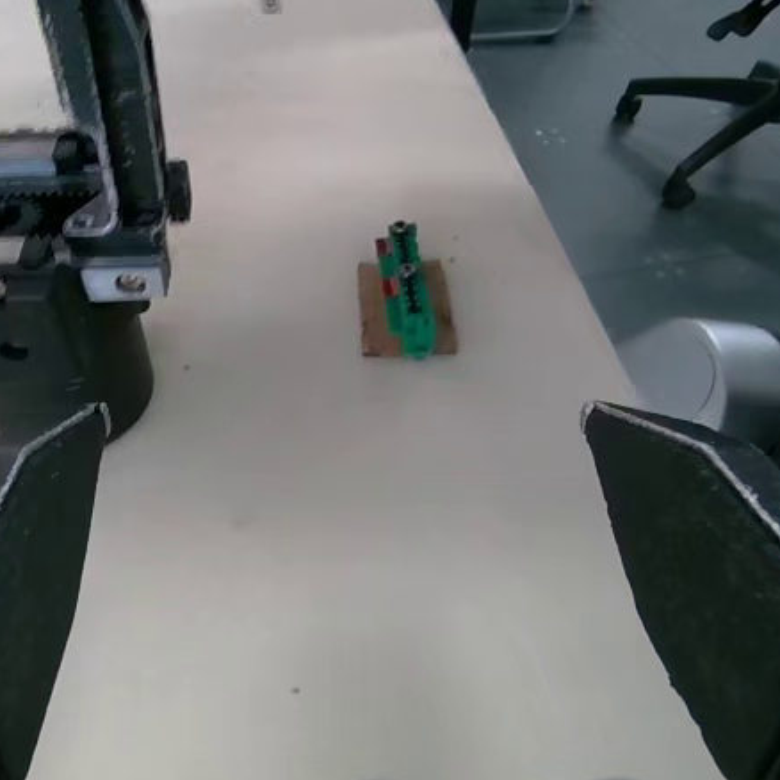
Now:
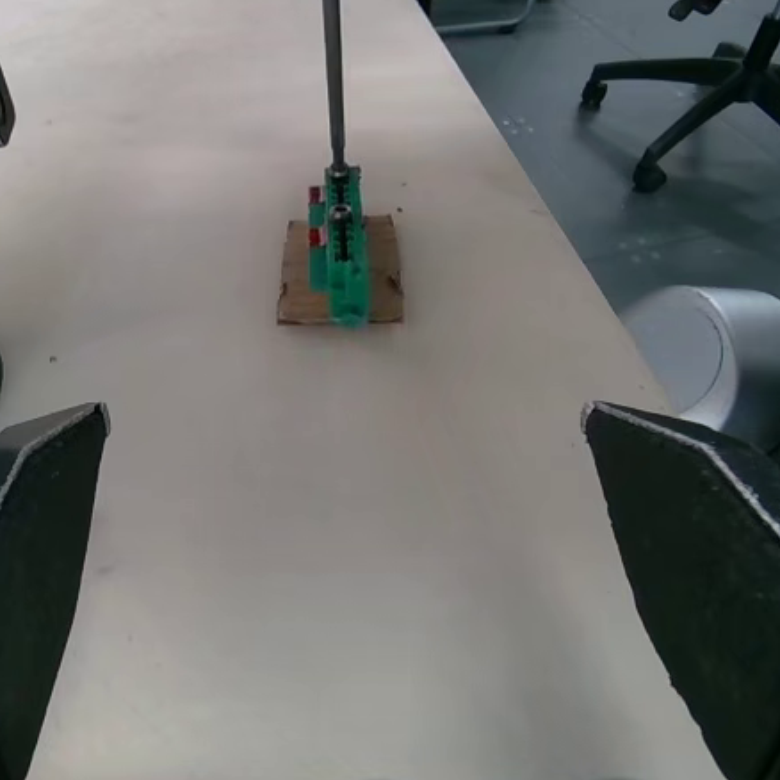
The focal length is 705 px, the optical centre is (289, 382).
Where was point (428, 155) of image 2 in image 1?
[475, 214]
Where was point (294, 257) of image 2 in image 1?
[369, 296]
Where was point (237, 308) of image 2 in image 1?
[327, 335]
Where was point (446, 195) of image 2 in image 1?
[489, 249]
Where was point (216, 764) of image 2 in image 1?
[324, 649]
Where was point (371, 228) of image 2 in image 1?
[426, 274]
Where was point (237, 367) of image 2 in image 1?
[329, 381]
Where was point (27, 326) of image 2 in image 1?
[168, 340]
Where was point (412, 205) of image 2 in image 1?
[460, 255]
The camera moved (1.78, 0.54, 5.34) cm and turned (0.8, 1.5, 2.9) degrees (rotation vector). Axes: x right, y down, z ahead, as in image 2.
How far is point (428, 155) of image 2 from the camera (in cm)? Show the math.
Same point in image 1: (475, 214)
Lens distortion: small
With the camera's turn undone = (475, 214) rotated by (-0.8, -1.5, -2.9) degrees = (446, 217)
Shift in y = 217 − 155 = 62 px
Pixels from centre = 217 − 382 = -165 px
Depth = (focal length × move down − pixels from centre × move ahead) ÷ shift = (705 × 0.54 − (-165) × 5.34) ÷ 62 = (380.7 − (-881.1)) ÷ 62 = 1261.8 ÷ 62 = 20.4 cm
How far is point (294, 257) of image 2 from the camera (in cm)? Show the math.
Same point in image 1: (369, 296)
Lens distortion: small
With the camera's turn undone = (369, 296) rotated by (-0.8, -1.5, -2.9) degrees = (346, 303)
Shift in x = 346 − 294 = 52 px
Pixels from centre = 346 − 289 = 57 px
Depth = (focal length × move right − pixels from centre × move ahead) ÷ shift = (705 × 1.78 − 57 × 5.34) ÷ 52 = (1254.9 − 304.38) ÷ 52 = 950.52 ÷ 52 = 18.3 cm
